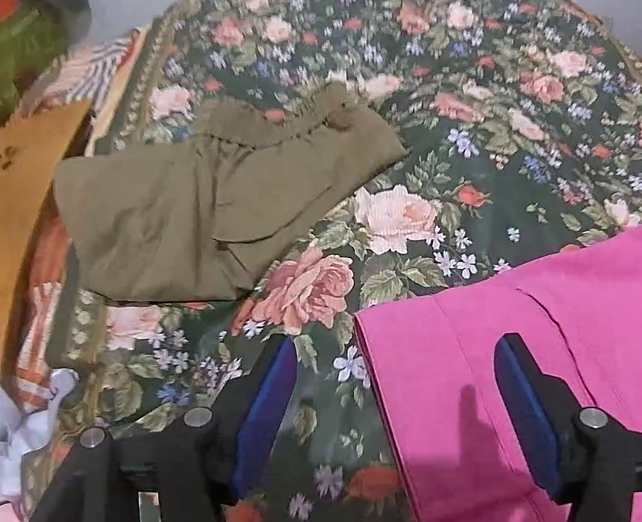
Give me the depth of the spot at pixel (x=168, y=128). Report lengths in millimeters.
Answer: Estimated at 390mm.
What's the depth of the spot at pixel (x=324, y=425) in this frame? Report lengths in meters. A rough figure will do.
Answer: 0.18m.
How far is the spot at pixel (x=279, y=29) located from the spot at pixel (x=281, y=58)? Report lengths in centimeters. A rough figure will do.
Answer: Looks like 5cm.
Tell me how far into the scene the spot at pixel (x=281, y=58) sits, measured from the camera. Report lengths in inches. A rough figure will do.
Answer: It's roughly 18in from the lens.
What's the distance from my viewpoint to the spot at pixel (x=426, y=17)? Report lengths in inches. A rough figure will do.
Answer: Close to 18in.
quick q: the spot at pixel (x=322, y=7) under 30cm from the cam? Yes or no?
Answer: no
